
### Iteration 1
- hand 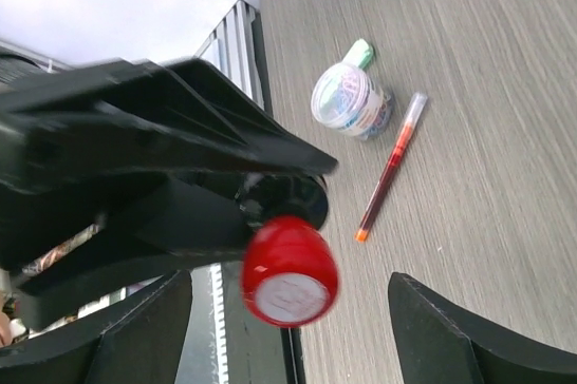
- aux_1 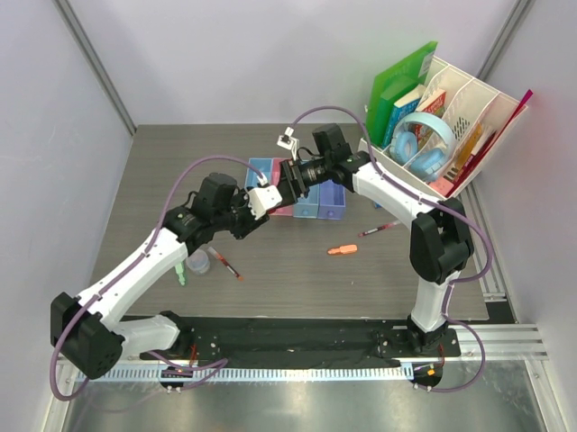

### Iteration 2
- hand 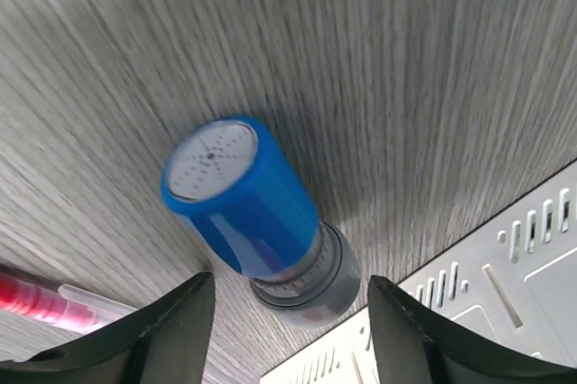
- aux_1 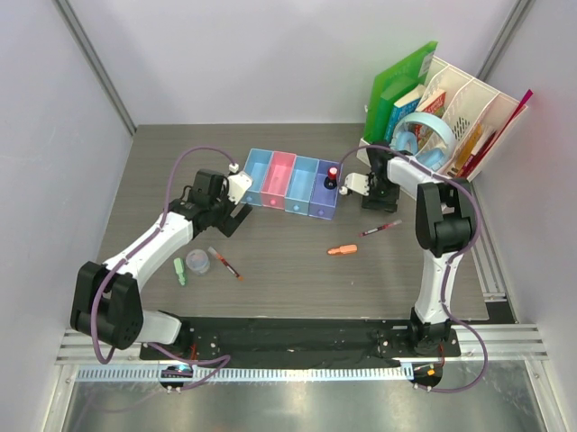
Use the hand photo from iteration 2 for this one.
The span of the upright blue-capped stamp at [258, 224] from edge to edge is 2.7cm.
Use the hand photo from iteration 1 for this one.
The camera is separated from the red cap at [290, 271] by 13.5cm.
